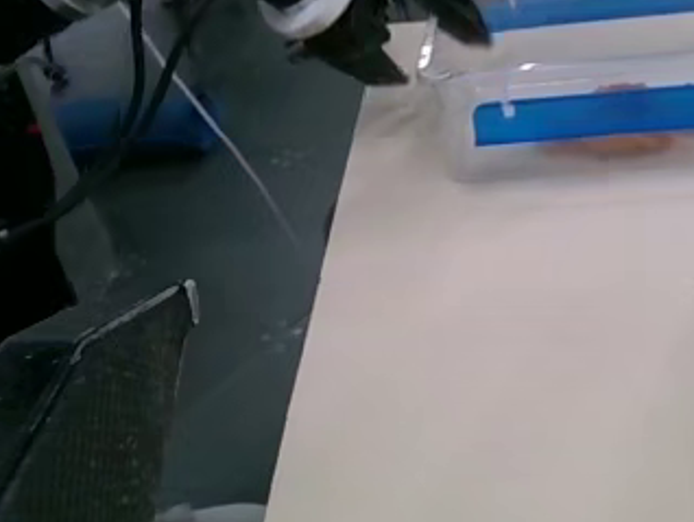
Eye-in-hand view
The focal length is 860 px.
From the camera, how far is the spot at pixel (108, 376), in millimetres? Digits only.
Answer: 79
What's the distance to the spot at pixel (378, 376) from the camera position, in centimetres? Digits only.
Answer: 33.9
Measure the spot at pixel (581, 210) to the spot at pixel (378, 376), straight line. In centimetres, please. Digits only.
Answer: 13.2
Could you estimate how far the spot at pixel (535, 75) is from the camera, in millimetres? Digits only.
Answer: 388
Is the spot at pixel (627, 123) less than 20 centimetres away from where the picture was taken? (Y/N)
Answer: N
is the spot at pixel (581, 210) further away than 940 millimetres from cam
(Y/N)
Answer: N
